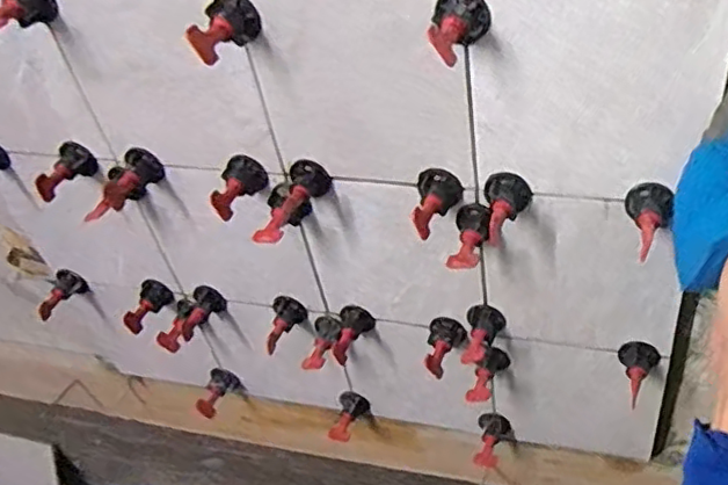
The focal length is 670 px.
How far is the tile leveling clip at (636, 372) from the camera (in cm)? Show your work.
Edges: (635, 340), (635, 406)
True span ~ 5.1 cm
Span in pixels = 406 - 340 = 66 px
Depth = focal length * true span / span in pixels = 670 * 5.1 / 66 = 51.8 cm
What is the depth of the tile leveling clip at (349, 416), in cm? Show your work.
Edges: (356, 392), (341, 442)
True span ~ 5.4 cm
Span in pixels = sqrt((356 - 341)**2 + (442 - 392)**2) = 52 px
Depth = focal length * true span / span in pixels = 670 * 5.4 / 52 = 69.6 cm
